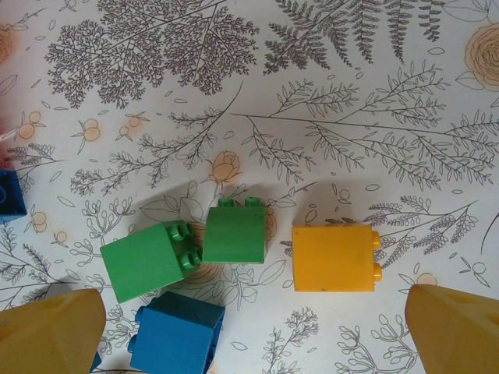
Question: For this image, determine the depth of the blue cube near (x=175, y=340).
Answer: About 153 millimetres

Question: Would you mind estimating how wide the green lego near (x=154, y=257) is?
Answer: About 31 millimetres

Question: Find which of the blue brick near (x=12, y=209) and the green lego near (x=154, y=257) lies farther from the camera.
Answer: The blue brick

Question: From end to end, how long is the green lego near (x=154, y=257)?
Answer: About 46 millimetres

Question: Camera distance of the floral cloth?
Answer: About 183 millimetres

